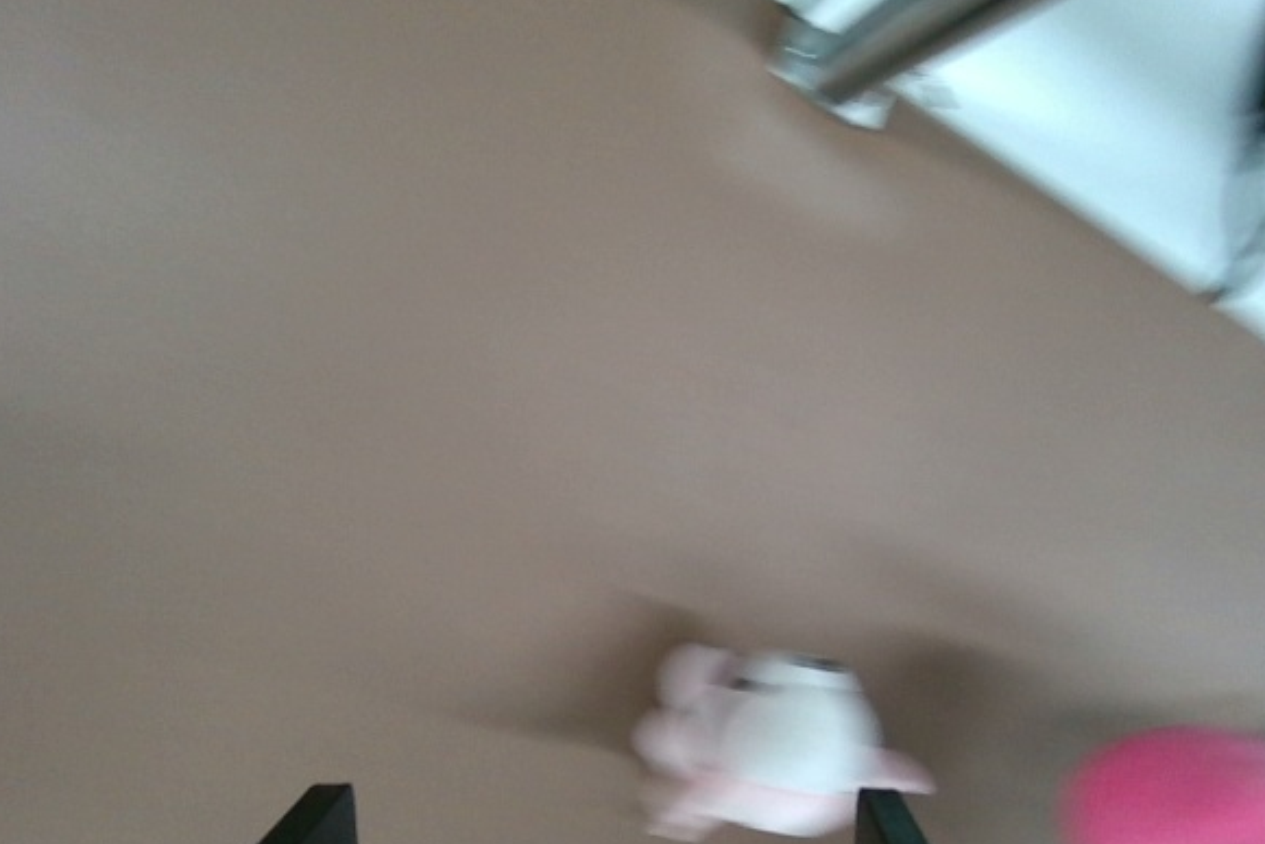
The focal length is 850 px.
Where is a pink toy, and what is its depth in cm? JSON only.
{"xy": [762, 742], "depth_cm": 49.9}
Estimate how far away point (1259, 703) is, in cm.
82.4
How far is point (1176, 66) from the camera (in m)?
0.609
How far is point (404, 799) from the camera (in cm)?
58.8
